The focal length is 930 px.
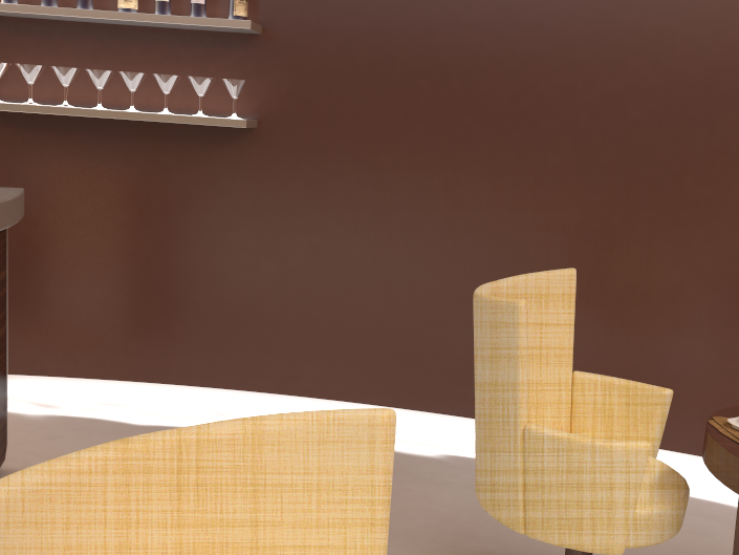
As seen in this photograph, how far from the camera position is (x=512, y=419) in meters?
2.55

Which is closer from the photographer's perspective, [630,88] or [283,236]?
[630,88]

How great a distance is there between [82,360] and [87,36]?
1542mm

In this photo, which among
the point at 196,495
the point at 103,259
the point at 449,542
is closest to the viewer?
the point at 196,495

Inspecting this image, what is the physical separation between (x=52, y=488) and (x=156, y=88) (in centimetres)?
337

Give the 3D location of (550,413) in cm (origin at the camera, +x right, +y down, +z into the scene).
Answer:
(60, 45, 309)

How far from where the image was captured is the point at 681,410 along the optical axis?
4.08 m

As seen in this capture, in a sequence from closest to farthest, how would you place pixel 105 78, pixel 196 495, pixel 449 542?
pixel 196 495
pixel 449 542
pixel 105 78

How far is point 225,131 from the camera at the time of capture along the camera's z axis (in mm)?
4337

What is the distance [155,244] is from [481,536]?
2099mm

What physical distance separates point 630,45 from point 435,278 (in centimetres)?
132

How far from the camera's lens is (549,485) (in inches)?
98.8

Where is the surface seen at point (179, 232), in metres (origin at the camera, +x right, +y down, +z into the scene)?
(-0.91, -0.21, 4.43)

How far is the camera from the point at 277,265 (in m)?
4.42

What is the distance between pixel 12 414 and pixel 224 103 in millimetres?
1740

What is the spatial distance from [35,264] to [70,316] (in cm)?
30

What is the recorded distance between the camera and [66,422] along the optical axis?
166 inches

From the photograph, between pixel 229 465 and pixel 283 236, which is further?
pixel 283 236

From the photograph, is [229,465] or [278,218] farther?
[278,218]

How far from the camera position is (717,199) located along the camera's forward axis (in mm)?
3915

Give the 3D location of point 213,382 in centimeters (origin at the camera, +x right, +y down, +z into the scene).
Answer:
(-77, 51, 455)

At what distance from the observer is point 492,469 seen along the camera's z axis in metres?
2.66

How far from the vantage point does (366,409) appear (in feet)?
4.85
